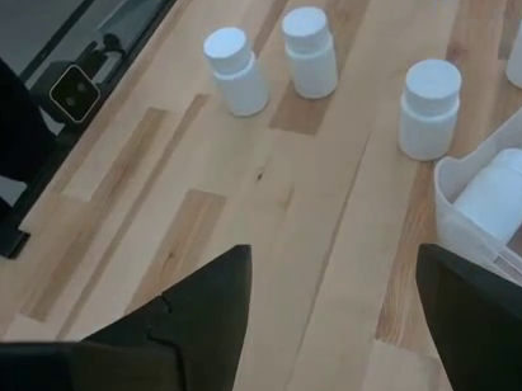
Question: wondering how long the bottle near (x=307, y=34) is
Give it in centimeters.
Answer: ~7.6 centimeters

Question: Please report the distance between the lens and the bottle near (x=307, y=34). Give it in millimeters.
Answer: ~317 millimeters

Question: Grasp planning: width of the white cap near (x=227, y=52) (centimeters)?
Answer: ~3.4 centimeters

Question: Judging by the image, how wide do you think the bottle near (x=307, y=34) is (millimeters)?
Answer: ~37 millimeters

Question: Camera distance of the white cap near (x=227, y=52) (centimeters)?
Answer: ~32.3 centimeters

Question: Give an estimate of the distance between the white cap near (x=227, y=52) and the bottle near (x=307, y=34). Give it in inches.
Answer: ~2.5 inches

